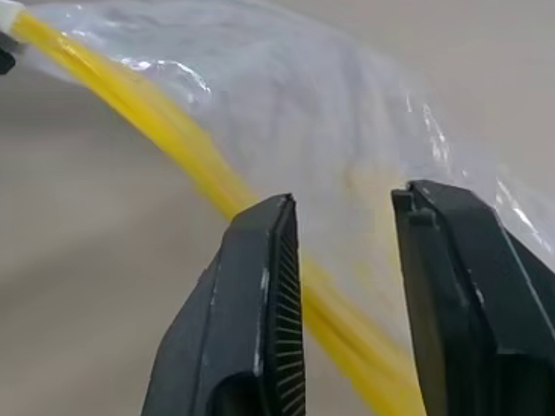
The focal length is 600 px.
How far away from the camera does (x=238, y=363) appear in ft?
0.211

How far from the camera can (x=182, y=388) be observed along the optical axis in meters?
0.065

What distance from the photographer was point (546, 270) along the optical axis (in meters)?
0.068

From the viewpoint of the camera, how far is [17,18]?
0.498ft

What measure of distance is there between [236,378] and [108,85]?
3.52 inches

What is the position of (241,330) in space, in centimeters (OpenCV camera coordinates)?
(-0.4, 1.3, 6.8)

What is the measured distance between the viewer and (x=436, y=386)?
2.80 inches

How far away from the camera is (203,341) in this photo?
68 millimetres

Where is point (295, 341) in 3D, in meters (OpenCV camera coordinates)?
(0.002, 0.017, 0.077)

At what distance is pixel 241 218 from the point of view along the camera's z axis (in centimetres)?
8.8

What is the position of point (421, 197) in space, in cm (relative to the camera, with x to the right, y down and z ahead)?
(2.1, -0.2, 8.5)

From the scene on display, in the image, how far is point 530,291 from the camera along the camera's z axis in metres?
0.066

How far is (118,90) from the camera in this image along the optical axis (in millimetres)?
132
